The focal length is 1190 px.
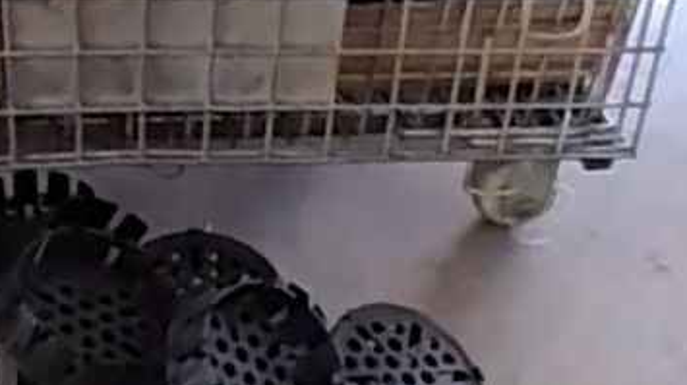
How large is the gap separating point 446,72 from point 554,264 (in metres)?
0.241

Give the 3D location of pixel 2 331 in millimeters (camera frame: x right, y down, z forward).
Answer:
(-233, 95, 804)

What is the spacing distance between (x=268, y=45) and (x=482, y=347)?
0.327 metres

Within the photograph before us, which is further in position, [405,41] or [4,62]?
[405,41]

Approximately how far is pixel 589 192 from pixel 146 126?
0.451m

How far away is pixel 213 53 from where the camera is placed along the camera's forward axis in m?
0.876

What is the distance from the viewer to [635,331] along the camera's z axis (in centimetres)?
105.7

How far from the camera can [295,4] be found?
33.88 inches

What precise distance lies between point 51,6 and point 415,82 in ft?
1.026

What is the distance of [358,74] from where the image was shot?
3.127 feet

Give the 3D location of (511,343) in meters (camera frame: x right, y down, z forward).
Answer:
(0.143, 0.128, 1.021)

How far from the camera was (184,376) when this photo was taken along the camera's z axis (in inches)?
31.38

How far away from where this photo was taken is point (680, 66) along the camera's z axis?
1390 millimetres

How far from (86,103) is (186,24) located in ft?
0.321

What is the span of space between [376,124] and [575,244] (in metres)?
0.253

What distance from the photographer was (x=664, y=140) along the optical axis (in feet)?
4.234

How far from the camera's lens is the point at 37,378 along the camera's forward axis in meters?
0.799

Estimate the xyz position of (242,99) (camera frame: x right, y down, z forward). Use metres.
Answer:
(-0.077, -0.071, 0.903)

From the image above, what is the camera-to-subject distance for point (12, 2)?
32.20 inches
